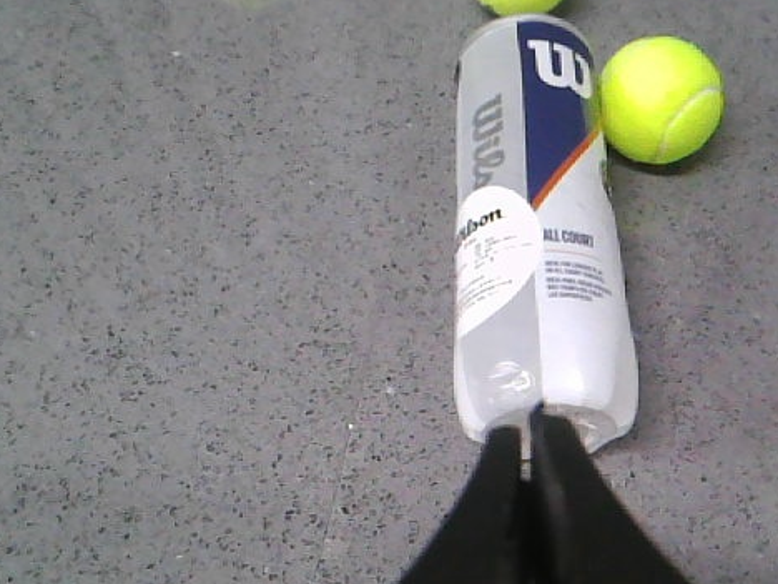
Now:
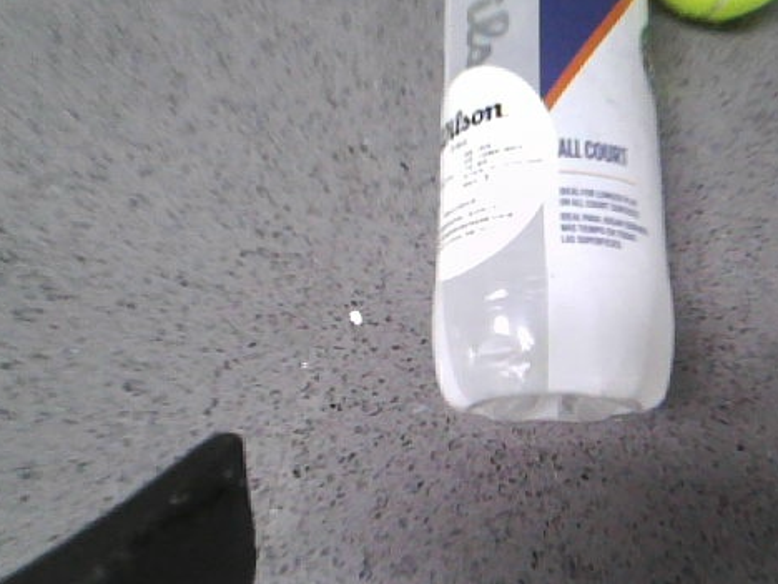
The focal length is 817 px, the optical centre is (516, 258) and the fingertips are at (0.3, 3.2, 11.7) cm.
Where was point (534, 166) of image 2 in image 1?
[526, 248]
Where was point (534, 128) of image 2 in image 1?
[525, 223]
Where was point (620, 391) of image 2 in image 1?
[597, 402]
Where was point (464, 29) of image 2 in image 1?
[471, 164]
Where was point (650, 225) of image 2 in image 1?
[613, 289]
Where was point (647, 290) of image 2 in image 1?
[612, 331]
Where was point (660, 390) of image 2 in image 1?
[630, 412]
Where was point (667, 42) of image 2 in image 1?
[625, 183]
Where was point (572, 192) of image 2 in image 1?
[554, 263]
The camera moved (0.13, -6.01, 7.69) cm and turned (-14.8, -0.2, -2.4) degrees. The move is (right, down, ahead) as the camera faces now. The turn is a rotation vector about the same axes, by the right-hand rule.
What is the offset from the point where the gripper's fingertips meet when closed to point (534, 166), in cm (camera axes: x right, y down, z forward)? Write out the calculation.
Same point in image 1: (526, 248)
Lens distortion: small
Without the rotation = (526, 248) rotated by (14.8, 0.2, 2.4) degrees = (534, 32)
Disparity in y = 32 − 166 = -134 px
Pixels from centre = 32 − 258 = -226 px
Depth = (focal length × move down − pixels from centre × move ahead) ÷ disparity = (817 × (-6.01) − (-226) × 7.69) ÷ (-134) = (-4910.17 − (-1737.94)) ÷ (-134) = -3172.23 ÷ (-134) = 23.7 cm
Right of the camera = (x − centre x) × depth ÷ focal length = (534 − 516) × 23.7 ÷ 817 = 0.5 cm
Down from the camera = (y − centre y) × depth ÷ focal length = (166 − 258) × 23.7 ÷ 817 = -2.7 cm
From the fingertips = (right, down, depth) − fingertips = (0.5, -2.7, 23.7) − (0.3, 3.2, 11.7) = (0.2, -5.9, 12.0) cm
Between the fingers? no
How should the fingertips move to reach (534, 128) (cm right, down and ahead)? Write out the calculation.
Same point in image 1: (525, 223)
Lens distortion: small
Without the rotation = (525, 223) rotated by (14.8, 0.2, 2.4) degrees = (534, 5)
Disparity in y = 5 − 128 = -123 px
Pixels from centre = 5 − 258 = -253 px
Depth = (focal length × move down − pixels from centre × move ahead) ÷ disparity = (817 × (-6.01) − (-253) × 7.69) ÷ (-123) = (-4910.17 − (-1945.57)) ÷ (-123) = -2964.6 ÷ (-123) = 24.1 cm
Right of the camera = (x − centre x) × depth ÷ focal length = (534 − 516) × 24.1 ÷ 817 = 0.5 cm
Down from the camera = (y − centre y) × depth ÷ focal length = (128 − 258) × 24.1 ÷ 817 = -3.8 cm
From the fingertips = (right, down, depth) − fingertips = (0.5, -3.8, 24.1) − (0.3, 3.2, 11.7) = (0.2, -7.0, 12.4) cm
Between the fingers? no
